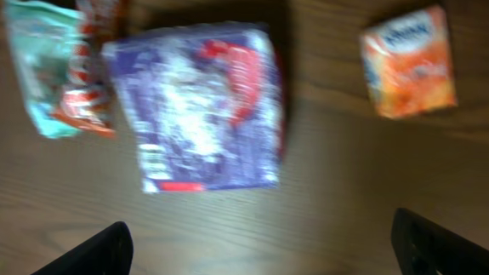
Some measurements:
Input: Quick one: is the purple-pink pack at column 196, row 73 under 10 inches wide? (yes/no)
Output: yes
Input: I need the actual distance from the crinkled teal packet at column 42, row 23 to the purple-pink pack at column 196, row 73, not the on-screen one. Reply in plain English.
Output: About 5.2 inches.
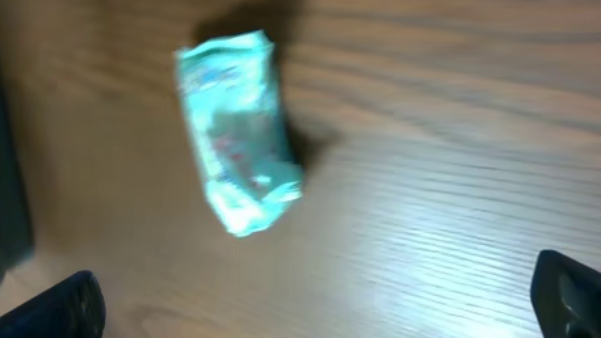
Input: Quick one: is the teal packet at column 249, row 172 under 1.2 inches wide? (yes/no)
Output: no
